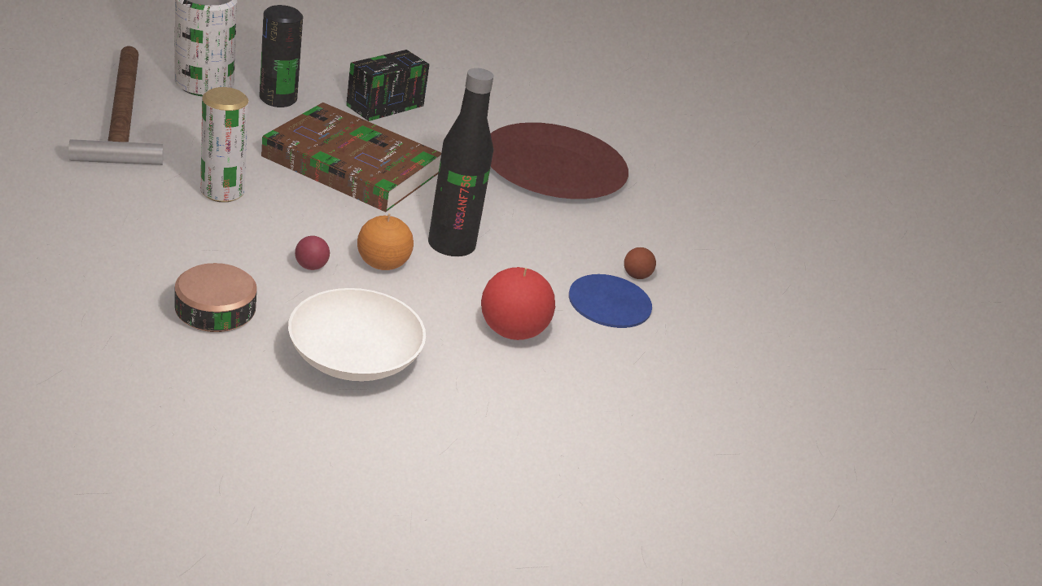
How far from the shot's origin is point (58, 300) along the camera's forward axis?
124.0 centimetres

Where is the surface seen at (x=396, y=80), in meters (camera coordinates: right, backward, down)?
(-0.176, -1.669, -0.301)

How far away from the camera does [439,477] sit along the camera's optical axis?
112.9 cm

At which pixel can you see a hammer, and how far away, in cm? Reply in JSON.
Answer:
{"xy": [120, 125], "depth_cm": 149.7}

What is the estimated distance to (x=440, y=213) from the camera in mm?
1408

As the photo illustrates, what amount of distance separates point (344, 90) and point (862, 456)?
3.008 ft

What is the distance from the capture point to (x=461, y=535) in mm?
1074

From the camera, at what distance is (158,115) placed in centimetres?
158.3

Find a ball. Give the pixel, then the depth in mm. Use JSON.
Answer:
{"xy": [312, 252], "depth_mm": 1336}

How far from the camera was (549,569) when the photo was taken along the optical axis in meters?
1.060

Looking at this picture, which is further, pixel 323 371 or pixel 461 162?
pixel 461 162

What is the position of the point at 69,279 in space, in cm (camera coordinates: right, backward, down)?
(-48.8, -127.2, -1.5)

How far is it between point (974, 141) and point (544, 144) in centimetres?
78.6

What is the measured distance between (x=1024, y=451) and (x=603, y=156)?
2.257 feet

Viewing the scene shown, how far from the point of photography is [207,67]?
161.6 centimetres

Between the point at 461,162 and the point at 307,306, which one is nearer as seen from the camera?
the point at 307,306

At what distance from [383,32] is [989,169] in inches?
39.81

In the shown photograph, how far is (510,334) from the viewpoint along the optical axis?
50.90 inches

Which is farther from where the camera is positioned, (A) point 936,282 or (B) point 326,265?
(A) point 936,282
